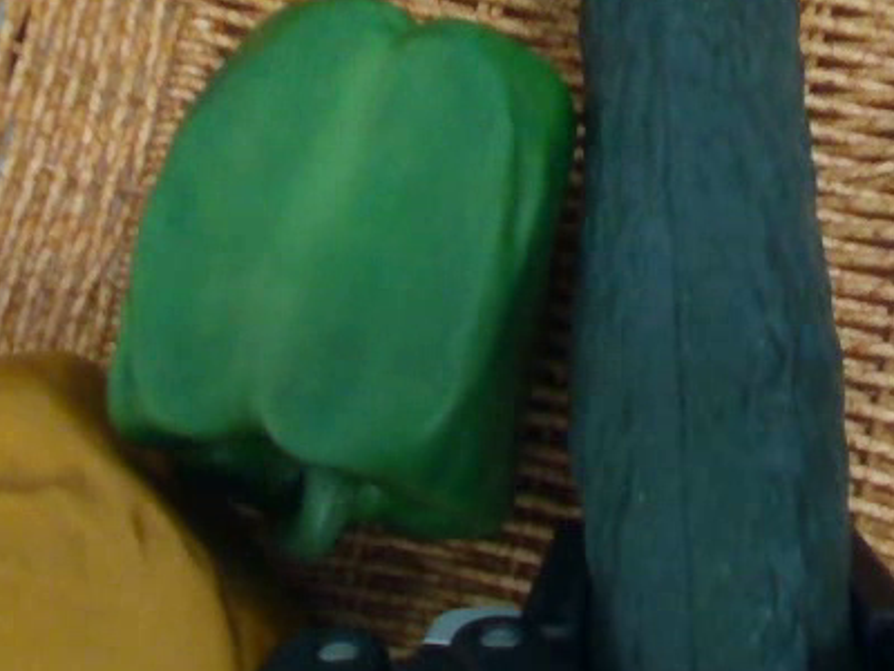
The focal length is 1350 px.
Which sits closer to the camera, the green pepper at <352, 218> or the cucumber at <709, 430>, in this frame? The cucumber
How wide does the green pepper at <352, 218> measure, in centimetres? 6.0 cm
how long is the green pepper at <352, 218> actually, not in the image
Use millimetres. 86 mm
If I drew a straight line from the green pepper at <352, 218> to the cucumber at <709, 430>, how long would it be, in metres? 0.064 m
